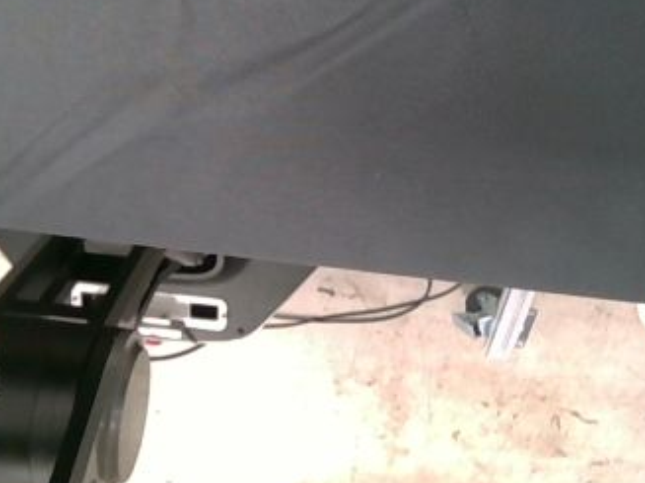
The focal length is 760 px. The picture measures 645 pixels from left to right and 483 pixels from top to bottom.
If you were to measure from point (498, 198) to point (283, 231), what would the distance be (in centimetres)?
6.6

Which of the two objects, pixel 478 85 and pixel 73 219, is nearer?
pixel 478 85

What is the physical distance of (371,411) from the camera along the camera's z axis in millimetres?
1770

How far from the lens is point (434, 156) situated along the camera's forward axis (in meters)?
0.222

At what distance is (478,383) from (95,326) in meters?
1.260

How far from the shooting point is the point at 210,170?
227 mm

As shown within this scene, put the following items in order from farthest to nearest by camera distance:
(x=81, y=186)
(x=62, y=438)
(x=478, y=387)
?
(x=478, y=387), (x=62, y=438), (x=81, y=186)

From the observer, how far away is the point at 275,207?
23.4 centimetres

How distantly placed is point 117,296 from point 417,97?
1.683 feet

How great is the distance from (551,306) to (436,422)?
0.420 m

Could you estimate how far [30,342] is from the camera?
1.790 feet

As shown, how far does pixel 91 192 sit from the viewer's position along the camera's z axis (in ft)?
0.762

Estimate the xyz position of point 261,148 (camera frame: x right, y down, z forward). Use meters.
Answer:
(-0.018, -0.027, 0.221)

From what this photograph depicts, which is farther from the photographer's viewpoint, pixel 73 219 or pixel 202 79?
pixel 73 219

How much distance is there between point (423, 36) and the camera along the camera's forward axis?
0.198 m

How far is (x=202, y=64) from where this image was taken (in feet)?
0.674

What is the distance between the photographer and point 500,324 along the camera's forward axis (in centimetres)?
131.1

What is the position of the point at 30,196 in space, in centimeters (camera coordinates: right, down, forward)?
(-9.1, -1.4, 23.4)

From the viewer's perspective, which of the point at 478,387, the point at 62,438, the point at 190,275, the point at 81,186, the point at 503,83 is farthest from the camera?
the point at 478,387

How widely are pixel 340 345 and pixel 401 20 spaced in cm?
147.5

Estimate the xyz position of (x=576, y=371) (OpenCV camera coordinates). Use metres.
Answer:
(0.542, 0.275, 1.668)

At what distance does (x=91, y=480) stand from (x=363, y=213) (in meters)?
0.358

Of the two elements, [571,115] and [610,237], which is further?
[610,237]
